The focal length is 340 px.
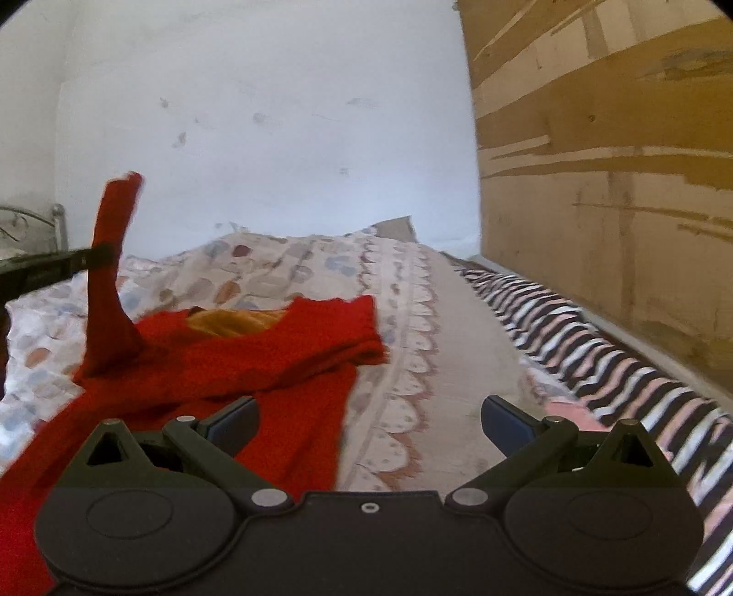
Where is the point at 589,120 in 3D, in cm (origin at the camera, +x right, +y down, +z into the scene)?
(52.5, -46.3, 59.3)

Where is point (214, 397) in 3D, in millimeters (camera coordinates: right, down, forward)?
(-151, 81, 301)

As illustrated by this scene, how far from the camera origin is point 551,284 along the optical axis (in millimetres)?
924

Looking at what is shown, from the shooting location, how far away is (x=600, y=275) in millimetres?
677

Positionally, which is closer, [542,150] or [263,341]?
[263,341]

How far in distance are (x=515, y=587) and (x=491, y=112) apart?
1463 mm

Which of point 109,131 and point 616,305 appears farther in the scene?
point 109,131

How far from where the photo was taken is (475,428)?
0.255m

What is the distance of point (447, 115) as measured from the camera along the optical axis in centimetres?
133.0

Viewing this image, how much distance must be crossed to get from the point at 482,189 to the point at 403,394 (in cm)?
133.0

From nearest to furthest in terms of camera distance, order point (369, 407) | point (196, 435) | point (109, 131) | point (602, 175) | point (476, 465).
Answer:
point (196, 435) < point (476, 465) < point (369, 407) < point (602, 175) < point (109, 131)

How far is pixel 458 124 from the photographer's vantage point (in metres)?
1.345

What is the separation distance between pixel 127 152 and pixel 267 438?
181.8 cm

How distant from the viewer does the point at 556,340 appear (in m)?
0.451

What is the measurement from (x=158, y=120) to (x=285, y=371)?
167.8 centimetres

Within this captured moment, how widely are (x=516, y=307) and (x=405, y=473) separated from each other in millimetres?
457

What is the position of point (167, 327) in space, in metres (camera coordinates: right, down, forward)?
(-0.299, 0.019, 0.443)

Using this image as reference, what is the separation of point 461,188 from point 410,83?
0.544 meters

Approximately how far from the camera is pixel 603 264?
66.5cm

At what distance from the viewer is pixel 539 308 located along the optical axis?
0.533 meters

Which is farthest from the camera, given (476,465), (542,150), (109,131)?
(109,131)

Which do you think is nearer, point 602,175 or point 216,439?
point 216,439

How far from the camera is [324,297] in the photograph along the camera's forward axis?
1.902 feet
